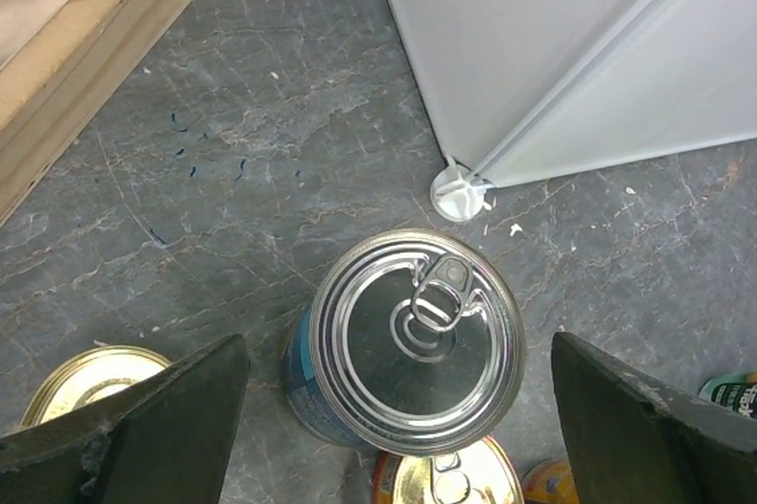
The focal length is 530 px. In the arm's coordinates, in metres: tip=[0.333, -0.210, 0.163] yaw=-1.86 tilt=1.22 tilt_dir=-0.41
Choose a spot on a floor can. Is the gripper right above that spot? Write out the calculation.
Floor can: pixel (404, 359)
Going straight down, the gripper lands at: (359, 367)
Offset right in the picture ≈ 0.017 m
Offset up in the picture ≈ 0.004 m
Picture right, in the arm's axes = (cos(yaw), sin(yaw)) = (cos(-1.86), sin(-1.86)) = (-0.285, -0.958)
Picture up, in the arm's axes = (-sin(yaw), cos(yaw)) = (0.958, -0.285)
Move = offset right × picture right + offset up × picture up = 0.017 × (-0.285, -0.958) + 0.004 × (0.958, -0.285) = (-0.001, -0.017) m
Goal = tip + move = (0.333, -0.210) + (-0.001, -0.017) = (0.332, -0.227) m
Length of the move = √((-0.001)² + (-0.017)²) = 0.017 m
Lined up (within 0.02 m)? 0.017 < 0.02, so yes
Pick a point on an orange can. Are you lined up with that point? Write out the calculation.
Orange can: pixel (550, 496)
Going straight down, the gripper lands at: (359, 367)
Offset right in the picture ≈ 0.124 m
Offset up in the picture ≈ -0.052 m
Picture right, in the arm's axes = (cos(yaw), sin(yaw)) = (cos(-1.86), sin(-1.86)) = (-0.285, -0.958)
Picture up, in the arm's axes = (-sin(yaw), cos(yaw)) = (0.958, -0.285)
Move = offset right × picture right + offset up × picture up = 0.124 × (-0.285, -0.958) + (-0.052) × (0.958, -0.285) = (-0.085, -0.104) m
Goal = tip + move = (0.333, -0.210) + (-0.085, -0.104) = (0.248, -0.314) m
Length of the move = √((-0.085)² + (-0.104)²) = 0.134 m
Lined up (within 0.02 m)? 0.134 ≥ 0.02, so no
